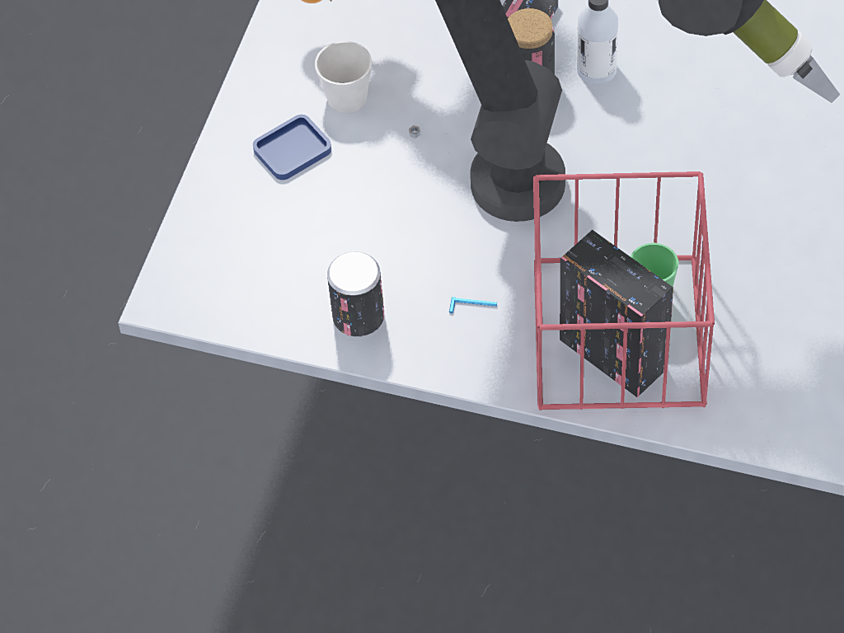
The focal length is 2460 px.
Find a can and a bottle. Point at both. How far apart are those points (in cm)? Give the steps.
Can: pixel (356, 293), depth ≈ 337.6 cm
Bottle: pixel (597, 43), depth ≈ 363.1 cm
Difference across the image ≈ 51.0 cm
Depth difference = 363.1 - 337.6 = 25.5 cm
Straight-line distance = √(difference across the image² + depth difference²) = √(51.0² + 25.5²) = 57.0 cm
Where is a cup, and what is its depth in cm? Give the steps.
Pixel: (344, 75)
Edges: (343, 41), (343, 112)
Apparent size = 112 - 41 = 71 px
True size ≈ 10.6 cm
Depth = focal length × true size / apparent size = 2460 × 10.6 / 71 = 367.3 cm
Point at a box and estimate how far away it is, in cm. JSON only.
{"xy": [614, 299], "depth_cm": 325.0}
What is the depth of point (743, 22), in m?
3.186
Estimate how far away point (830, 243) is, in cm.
352.2
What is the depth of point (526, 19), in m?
3.621
